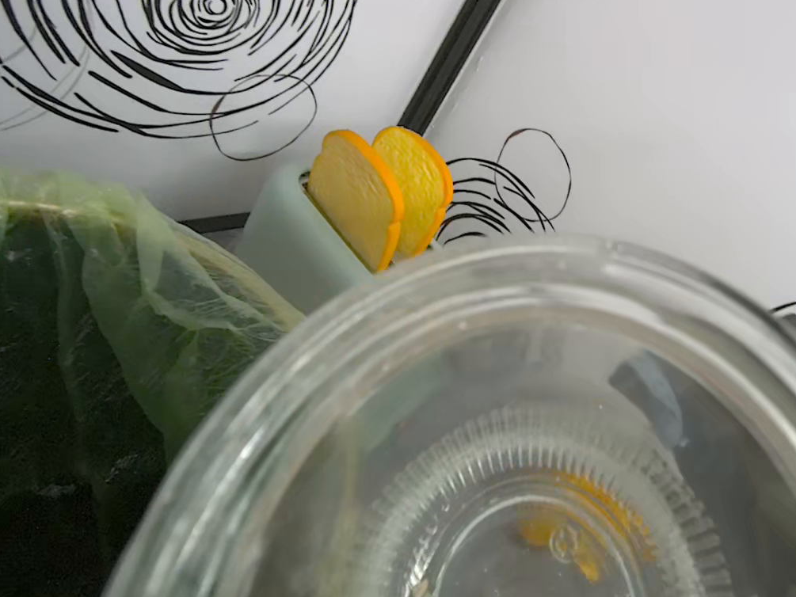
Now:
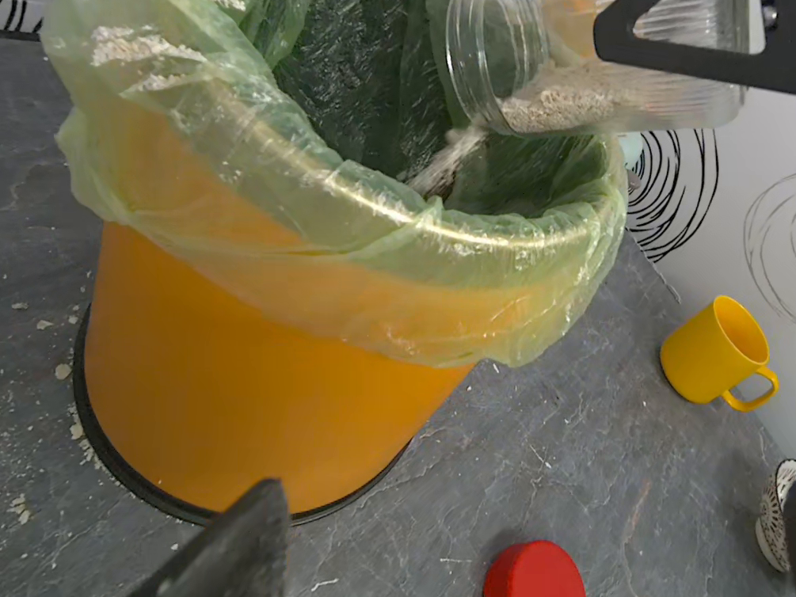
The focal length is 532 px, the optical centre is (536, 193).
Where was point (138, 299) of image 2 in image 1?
out of view
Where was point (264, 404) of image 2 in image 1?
out of view
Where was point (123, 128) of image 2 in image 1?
out of view
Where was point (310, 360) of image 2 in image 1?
out of view
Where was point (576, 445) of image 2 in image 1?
out of view
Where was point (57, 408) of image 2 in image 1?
out of view
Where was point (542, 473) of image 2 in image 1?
out of view
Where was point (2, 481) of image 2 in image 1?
out of view
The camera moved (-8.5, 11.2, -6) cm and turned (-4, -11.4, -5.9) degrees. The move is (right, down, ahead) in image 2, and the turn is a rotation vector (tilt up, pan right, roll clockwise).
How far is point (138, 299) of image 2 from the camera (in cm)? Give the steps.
Same point in image 1: out of view, so can't triangulate
Estimated depth ≈ 23.1 cm
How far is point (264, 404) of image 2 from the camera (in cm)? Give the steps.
Same point in image 1: out of view, so can't triangulate
Estimated depth ≈ 24.1 cm
